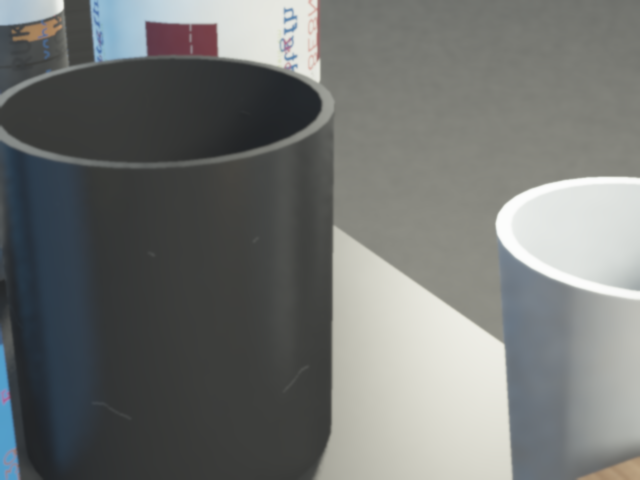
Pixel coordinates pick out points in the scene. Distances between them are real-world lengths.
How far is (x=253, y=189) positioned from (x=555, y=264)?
0.257ft

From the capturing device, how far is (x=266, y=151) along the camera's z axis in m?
0.278

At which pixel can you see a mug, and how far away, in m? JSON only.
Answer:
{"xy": [170, 268], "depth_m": 0.280}

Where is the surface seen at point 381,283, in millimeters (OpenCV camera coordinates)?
(22, 15, 429)

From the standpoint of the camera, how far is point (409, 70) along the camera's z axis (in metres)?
2.715

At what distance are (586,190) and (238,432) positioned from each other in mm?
105

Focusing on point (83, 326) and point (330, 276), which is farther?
point (330, 276)

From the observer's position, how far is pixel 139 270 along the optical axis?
0.917 ft

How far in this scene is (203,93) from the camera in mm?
349

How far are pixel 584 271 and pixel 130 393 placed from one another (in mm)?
117

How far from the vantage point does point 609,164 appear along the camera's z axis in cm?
219.8

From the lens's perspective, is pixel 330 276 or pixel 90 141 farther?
pixel 90 141

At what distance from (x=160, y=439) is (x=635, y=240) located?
0.128 m

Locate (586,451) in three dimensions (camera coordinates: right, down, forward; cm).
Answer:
(5.9, 4.7, 26.6)

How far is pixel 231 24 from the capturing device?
1.222 ft

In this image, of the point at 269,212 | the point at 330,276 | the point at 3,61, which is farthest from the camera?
the point at 3,61

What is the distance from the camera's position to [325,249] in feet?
1.019

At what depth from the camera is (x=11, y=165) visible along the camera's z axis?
0.284 meters
